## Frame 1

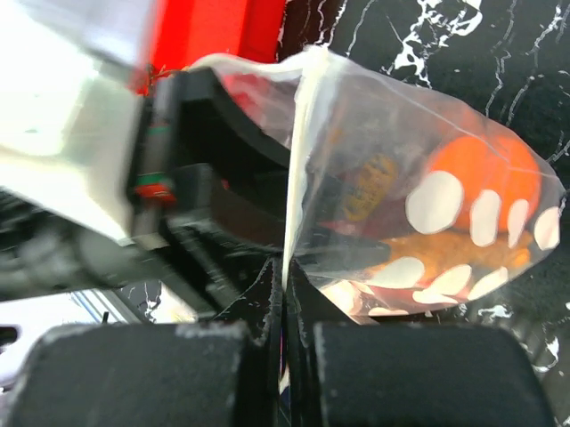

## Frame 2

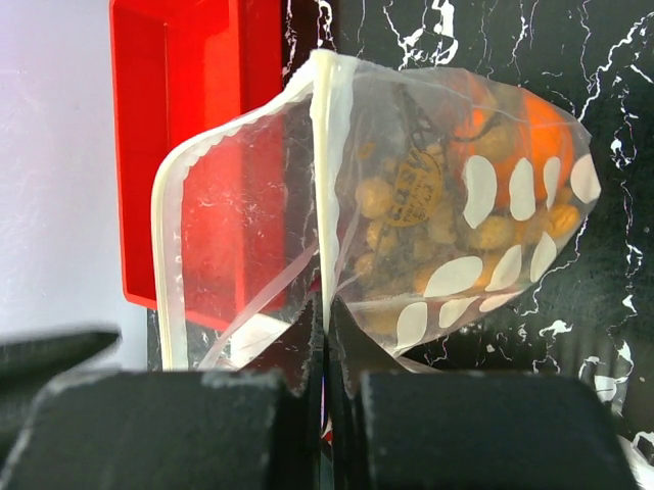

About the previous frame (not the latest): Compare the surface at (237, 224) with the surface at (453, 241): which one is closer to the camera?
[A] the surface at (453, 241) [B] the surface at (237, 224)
B
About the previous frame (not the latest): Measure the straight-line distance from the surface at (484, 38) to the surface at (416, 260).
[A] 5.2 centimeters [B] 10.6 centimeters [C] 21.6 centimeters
C
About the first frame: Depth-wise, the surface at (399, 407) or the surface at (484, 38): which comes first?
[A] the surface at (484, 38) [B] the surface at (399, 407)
B
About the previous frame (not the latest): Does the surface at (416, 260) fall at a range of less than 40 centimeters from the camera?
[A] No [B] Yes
B
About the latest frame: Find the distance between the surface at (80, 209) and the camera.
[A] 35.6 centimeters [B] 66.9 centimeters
B
